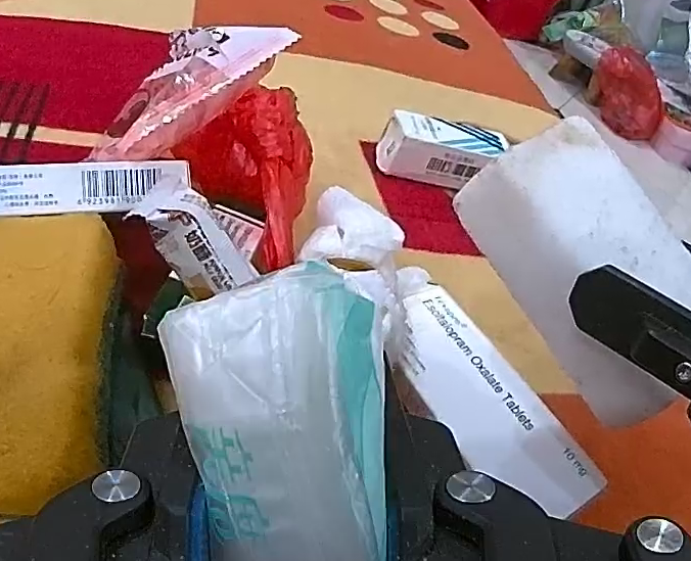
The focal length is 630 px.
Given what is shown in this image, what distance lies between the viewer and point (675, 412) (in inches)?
11.30

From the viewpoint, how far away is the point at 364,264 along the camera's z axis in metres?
0.23

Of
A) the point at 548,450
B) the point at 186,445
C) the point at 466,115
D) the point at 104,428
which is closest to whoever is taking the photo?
the point at 186,445

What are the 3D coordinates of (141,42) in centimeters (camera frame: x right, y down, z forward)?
(-12.8, -15.0, 36.5)

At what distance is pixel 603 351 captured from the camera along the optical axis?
166 millimetres

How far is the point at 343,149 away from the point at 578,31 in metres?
2.06

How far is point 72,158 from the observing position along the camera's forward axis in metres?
0.27

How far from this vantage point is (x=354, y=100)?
0.40m

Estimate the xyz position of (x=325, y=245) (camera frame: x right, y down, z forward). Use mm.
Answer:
(-7, -12, 227)

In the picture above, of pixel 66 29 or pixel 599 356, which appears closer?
pixel 599 356

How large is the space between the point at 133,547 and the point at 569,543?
5.7 cm

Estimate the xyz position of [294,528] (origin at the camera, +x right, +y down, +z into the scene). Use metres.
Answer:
(-0.006, 0.034, 0.082)

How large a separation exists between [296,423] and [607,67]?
2127mm

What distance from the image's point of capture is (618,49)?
6.238ft

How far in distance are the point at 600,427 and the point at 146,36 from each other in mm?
348

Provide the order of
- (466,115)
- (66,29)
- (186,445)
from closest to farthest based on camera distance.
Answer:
1. (186,445)
2. (66,29)
3. (466,115)

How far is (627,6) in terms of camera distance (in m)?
2.15

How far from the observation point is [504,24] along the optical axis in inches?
85.15

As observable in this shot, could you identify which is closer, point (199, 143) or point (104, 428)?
point (104, 428)

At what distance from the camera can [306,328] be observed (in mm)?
86

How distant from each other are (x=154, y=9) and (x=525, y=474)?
1.235ft

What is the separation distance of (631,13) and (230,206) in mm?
2440

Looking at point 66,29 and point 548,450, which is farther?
point 66,29
